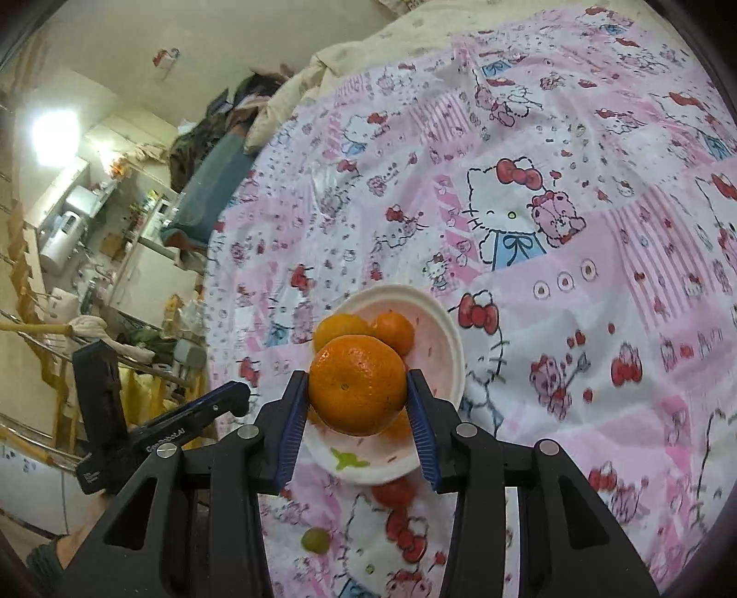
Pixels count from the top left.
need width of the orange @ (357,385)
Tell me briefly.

About 1.5 inches, judging by the image.

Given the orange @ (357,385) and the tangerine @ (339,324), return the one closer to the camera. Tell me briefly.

Going with the orange.

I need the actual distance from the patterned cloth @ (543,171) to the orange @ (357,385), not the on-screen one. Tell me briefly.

Best guess: 10.8 inches.

